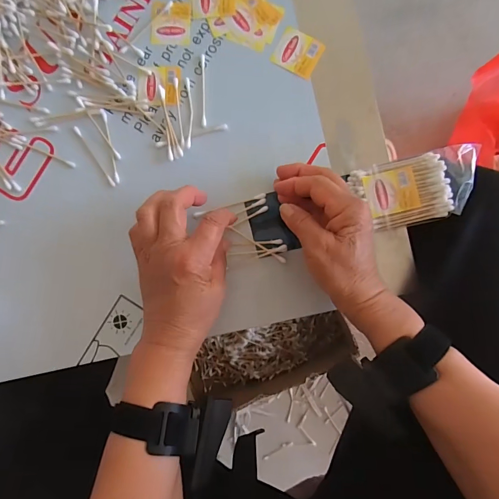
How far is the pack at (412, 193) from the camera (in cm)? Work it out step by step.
Endpoints: (347, 184), (479, 150)
Real size ~ 12.3 cm
Apparent size = sqrt((479 - 347)**2 + (184 - 150)**2) = 136 px
Focal length ~ 370 px
Depth = focal length * real size / apparent size = 370 * 12.3 / 136 = 33.5 cm
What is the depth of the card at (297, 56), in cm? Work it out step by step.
Endpoints: (278, 42), (317, 62)
Real size ~ 4.4 cm
Apparent size = sqrt((317 - 278)**2 + (62 - 42)**2) = 44 px
Depth = focal length * real size / apparent size = 370 * 4.4 / 44 = 37.0 cm
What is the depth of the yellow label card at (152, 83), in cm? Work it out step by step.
Endpoints: (138, 81), (180, 81)
Real size ~ 4.3 cm
Apparent size = 180 - 138 = 42 px
Depth = focal length * real size / apparent size = 370 * 4.3 / 42 = 37.9 cm
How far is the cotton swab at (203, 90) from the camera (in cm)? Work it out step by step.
Endpoints: (202, 53), (204, 128)
Real size ~ 7.4 cm
Apparent size = sqrt((204 - 202)**2 + (128 - 53)**2) = 75 px
Depth = focal length * real size / apparent size = 370 * 7.4 / 75 = 36.5 cm
